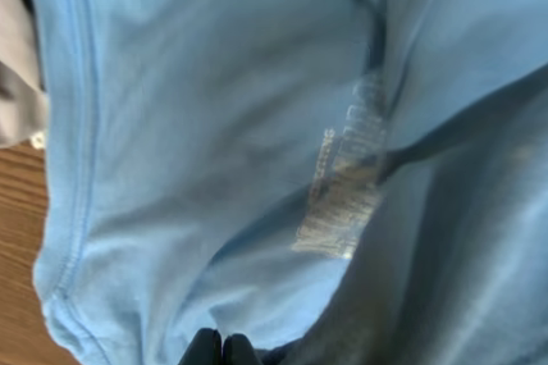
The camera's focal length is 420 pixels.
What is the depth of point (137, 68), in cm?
17.2
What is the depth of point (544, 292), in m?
0.14
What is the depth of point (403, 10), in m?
0.14
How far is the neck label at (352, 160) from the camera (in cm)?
17.3
